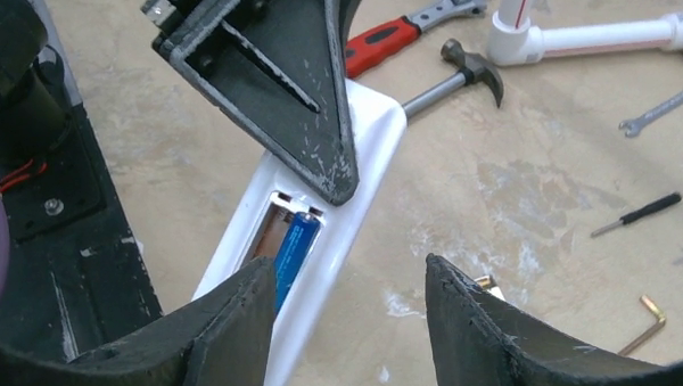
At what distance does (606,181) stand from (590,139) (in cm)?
4.3

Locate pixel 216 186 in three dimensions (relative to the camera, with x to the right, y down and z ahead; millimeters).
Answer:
(-101, -6, 403)

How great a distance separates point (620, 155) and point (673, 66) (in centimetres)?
13.2

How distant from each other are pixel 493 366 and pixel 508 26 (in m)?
0.404

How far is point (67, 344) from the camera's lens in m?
0.338

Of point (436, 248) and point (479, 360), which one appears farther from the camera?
point (436, 248)

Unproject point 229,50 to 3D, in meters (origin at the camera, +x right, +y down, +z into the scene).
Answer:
(-0.043, -0.055, 0.191)

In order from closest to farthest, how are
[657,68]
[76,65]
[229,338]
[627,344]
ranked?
[229,338]
[627,344]
[657,68]
[76,65]

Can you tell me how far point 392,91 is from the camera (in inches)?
17.76

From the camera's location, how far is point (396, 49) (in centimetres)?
47.6

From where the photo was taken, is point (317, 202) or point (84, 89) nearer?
point (317, 202)

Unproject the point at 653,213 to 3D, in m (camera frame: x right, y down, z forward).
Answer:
(0.238, 0.016, 0.367)

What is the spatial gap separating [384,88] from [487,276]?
0.200 meters

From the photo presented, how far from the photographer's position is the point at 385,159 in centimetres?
19.8

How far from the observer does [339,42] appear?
19.2 cm

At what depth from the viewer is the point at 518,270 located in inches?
13.72

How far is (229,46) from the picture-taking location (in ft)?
0.625

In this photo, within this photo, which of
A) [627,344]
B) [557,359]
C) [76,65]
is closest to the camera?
[557,359]

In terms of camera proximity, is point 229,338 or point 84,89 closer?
point 229,338

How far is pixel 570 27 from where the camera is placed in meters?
0.447

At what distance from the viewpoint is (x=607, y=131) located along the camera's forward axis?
16.27 inches

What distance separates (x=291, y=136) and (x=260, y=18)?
4.9 centimetres

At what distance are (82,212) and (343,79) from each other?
0.958ft
